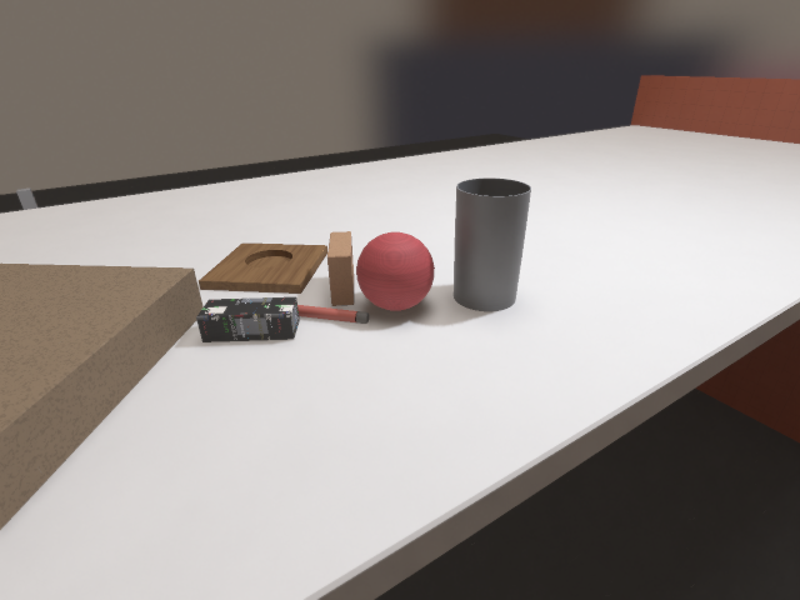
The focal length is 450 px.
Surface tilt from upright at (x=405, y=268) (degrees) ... 28
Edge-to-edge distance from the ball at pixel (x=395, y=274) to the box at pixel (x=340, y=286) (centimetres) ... 0.4
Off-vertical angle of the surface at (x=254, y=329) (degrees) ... 0
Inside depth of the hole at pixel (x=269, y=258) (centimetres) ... 0.8
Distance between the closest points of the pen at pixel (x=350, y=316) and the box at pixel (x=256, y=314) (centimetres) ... 0.4
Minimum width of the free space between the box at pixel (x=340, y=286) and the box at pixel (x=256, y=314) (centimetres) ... 3.5
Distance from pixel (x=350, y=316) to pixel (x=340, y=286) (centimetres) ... 3.5
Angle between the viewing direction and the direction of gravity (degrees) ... 62
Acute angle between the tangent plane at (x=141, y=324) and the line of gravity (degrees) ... 0
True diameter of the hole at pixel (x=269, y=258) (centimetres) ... 4.9
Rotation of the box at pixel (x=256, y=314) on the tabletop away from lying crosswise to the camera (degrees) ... 2
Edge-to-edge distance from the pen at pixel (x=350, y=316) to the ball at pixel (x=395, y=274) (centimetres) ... 1.0
